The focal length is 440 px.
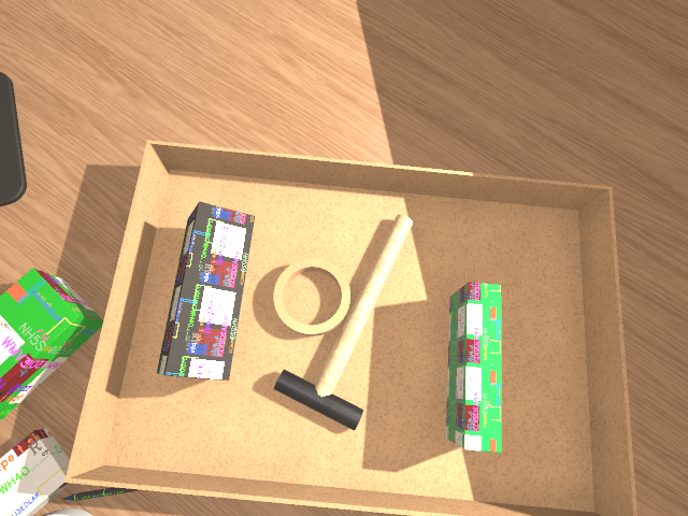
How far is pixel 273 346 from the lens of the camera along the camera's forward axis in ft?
1.867

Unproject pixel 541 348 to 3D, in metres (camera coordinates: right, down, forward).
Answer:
(0.260, 0.120, 0.579)

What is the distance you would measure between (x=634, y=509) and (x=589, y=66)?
2.061 feet

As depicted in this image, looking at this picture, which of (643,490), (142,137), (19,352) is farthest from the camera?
(142,137)

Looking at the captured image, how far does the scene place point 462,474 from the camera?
535mm

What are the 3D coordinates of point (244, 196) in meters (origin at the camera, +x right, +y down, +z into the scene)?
(-0.141, -0.088, 0.624)

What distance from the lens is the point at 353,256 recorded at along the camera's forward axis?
60.5 cm

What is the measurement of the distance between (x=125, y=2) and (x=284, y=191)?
1.392ft

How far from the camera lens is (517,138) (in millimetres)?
666

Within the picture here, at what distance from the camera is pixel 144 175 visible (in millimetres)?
556

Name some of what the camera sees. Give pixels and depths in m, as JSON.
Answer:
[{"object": "hammer", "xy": [347, 339], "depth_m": 0.550}, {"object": "box", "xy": [206, 295], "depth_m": 0.499}]

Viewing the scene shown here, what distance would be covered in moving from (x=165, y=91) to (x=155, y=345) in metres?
0.381

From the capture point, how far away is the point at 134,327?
57.0cm

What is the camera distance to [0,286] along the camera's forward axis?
0.582m

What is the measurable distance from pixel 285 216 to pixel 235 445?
30.2 centimetres

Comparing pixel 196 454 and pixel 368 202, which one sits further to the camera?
pixel 368 202

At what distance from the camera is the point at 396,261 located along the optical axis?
605 mm

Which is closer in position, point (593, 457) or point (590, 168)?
point (593, 457)
